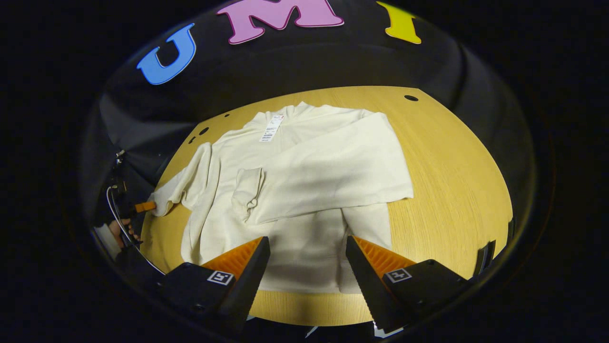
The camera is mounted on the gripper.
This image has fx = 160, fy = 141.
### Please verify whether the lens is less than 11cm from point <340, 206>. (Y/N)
N

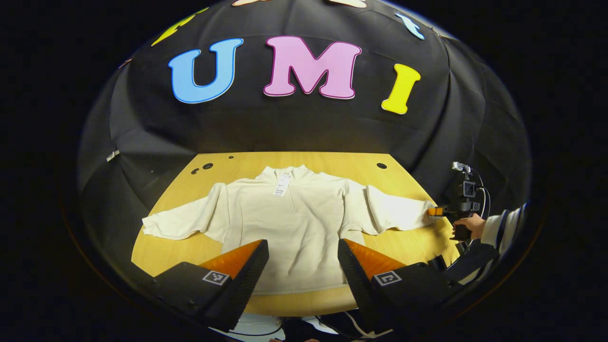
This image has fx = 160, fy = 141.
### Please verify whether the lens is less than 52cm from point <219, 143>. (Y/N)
N

